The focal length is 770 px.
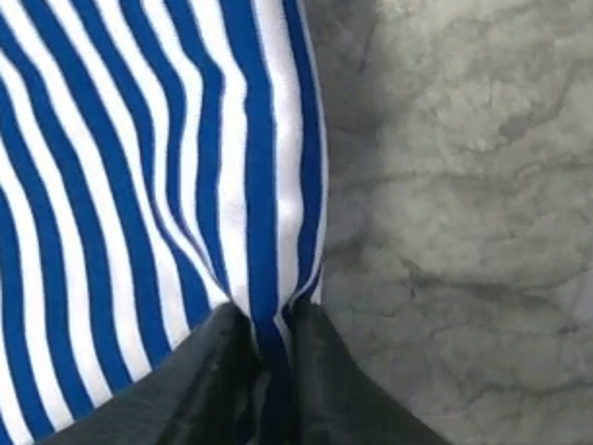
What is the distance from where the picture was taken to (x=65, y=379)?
16.8cm

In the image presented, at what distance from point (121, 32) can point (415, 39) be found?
0.052 metres

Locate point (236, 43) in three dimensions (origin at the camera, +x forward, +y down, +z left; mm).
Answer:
(127, -30, 10)

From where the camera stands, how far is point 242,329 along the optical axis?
13.5cm

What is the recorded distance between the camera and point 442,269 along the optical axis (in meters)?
0.143

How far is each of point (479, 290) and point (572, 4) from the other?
0.172 ft

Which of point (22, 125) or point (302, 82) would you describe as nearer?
point (302, 82)

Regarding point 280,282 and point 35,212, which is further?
point 35,212

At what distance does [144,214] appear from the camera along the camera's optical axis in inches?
5.88

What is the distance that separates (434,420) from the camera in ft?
0.500

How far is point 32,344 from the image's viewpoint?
0.168 metres

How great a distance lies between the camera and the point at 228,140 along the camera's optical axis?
0.433ft

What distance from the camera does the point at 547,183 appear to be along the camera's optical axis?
0.433 ft

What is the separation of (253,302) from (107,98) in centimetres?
4.7

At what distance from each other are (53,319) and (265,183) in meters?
0.065

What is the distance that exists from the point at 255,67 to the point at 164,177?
29mm

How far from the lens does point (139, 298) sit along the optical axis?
0.509ft

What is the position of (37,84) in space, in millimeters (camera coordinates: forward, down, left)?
(148, -27, 50)

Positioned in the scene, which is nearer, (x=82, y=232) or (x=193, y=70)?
(x=193, y=70)

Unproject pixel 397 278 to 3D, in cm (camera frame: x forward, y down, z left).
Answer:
(14.7, 1.1, -1.9)

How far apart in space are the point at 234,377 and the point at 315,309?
0.066 feet
